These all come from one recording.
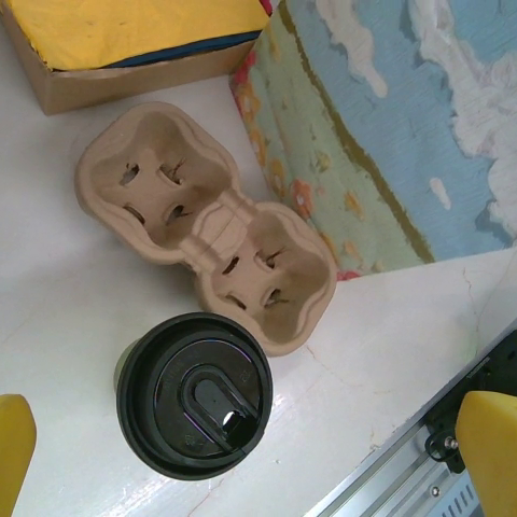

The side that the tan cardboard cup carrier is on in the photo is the left.
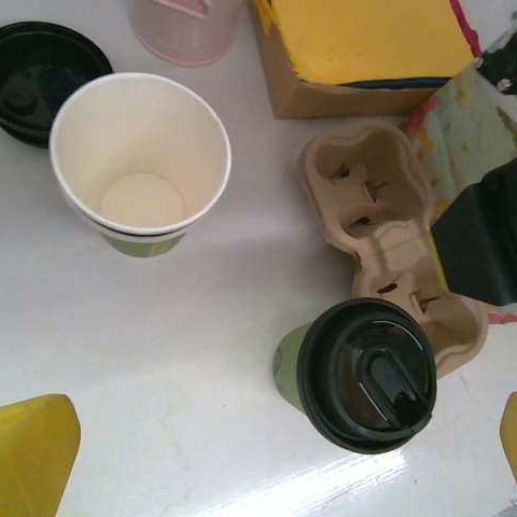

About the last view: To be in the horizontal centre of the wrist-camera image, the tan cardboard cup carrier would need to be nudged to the left.
